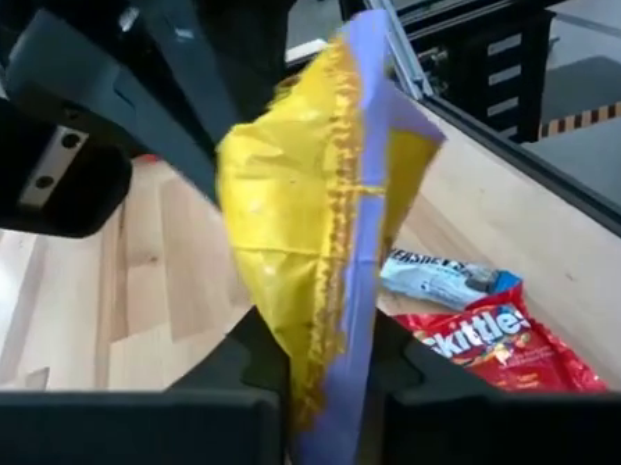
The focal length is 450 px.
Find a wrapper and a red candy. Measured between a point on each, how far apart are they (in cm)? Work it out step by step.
Wrapper: at (321, 165), depth ≈ 7.4 cm
Red candy: at (493, 340), depth ≈ 21.1 cm
Offset across the image ≈ 11.9 cm
Depth offset = 21.1 - 7.4 = 13.7 cm
Straight-line distance = sqrt(offset across the image^2 + depth offset^2) = sqrt(11.9^2 + 13.7^2) = 18.1 cm
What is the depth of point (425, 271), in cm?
25.5
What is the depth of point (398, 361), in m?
0.07
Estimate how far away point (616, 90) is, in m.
1.84
